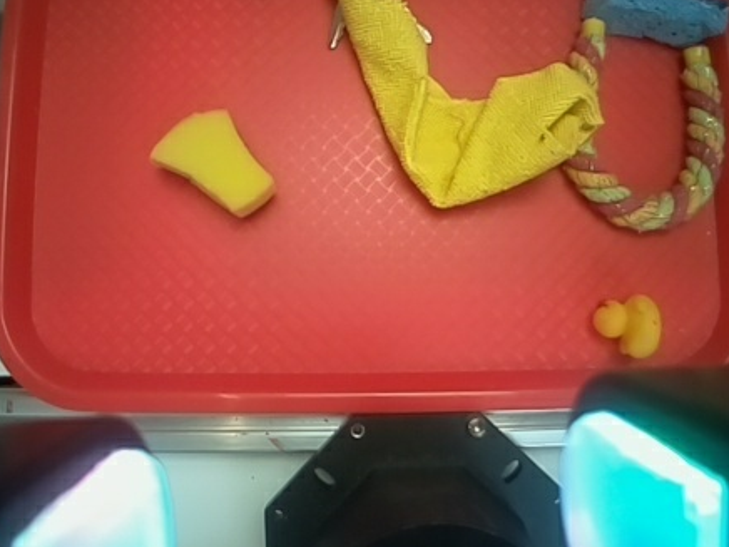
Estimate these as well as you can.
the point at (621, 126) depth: 29.7 cm
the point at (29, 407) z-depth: 29.2 cm
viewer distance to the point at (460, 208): 29.3 cm
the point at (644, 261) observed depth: 29.1 cm
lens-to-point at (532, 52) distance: 29.9 cm
